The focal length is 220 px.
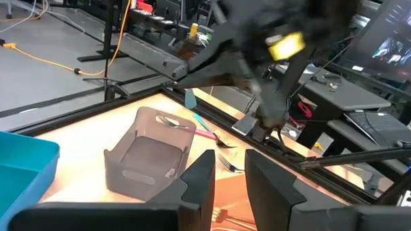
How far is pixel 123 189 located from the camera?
1.231ft

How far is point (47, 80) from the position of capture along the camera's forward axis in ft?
7.071

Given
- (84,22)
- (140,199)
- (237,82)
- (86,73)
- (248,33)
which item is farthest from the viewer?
(84,22)

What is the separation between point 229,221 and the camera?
15.56 inches

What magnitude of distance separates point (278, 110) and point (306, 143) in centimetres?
88.5

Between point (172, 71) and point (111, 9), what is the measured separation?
119.9cm

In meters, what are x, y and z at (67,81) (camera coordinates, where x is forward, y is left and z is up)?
(2.254, 1.400, 0.347)

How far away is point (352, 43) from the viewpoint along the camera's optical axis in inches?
28.78

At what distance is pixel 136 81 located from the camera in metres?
2.686

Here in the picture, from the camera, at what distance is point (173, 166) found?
49.1 cm

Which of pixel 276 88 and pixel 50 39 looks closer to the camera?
pixel 276 88

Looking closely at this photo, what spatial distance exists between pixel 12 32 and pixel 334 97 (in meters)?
3.589

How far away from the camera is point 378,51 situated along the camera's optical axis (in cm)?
81.3

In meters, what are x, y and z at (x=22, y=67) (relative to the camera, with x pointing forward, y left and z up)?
(2.208, 1.813, 0.476)

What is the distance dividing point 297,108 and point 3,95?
2.199 metres

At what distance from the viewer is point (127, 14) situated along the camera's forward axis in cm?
219.5

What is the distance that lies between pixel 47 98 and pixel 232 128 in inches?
75.34

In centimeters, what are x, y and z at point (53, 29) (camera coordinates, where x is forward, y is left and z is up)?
(323.3, 221.3, 124.3)

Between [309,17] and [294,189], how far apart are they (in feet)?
0.664

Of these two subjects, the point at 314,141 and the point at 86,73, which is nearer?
the point at 314,141

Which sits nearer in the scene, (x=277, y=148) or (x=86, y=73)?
(x=277, y=148)

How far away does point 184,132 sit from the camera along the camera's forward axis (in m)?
0.517

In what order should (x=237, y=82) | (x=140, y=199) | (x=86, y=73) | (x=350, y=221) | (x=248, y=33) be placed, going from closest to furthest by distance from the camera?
1. (x=350, y=221)
2. (x=248, y=33)
3. (x=237, y=82)
4. (x=140, y=199)
5. (x=86, y=73)
